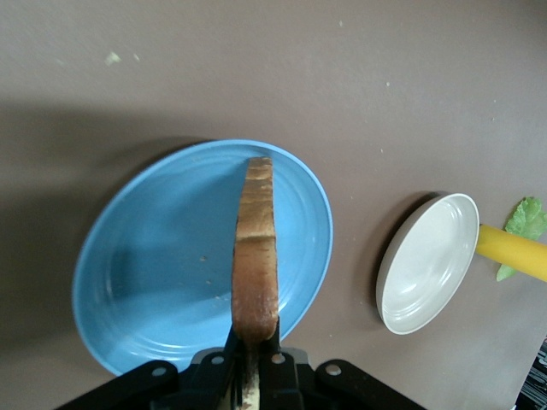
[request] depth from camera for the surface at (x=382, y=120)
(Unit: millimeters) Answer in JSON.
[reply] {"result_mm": 311}
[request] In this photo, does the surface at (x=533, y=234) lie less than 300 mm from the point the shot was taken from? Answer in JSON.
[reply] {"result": false}
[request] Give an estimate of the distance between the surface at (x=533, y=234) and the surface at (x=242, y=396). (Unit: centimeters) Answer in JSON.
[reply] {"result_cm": 71.8}
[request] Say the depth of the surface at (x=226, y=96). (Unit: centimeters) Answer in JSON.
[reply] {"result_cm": 22.3}
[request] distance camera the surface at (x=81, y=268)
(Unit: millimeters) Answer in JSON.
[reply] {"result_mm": 193}
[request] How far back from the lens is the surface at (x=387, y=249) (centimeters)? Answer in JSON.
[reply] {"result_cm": 37.6}
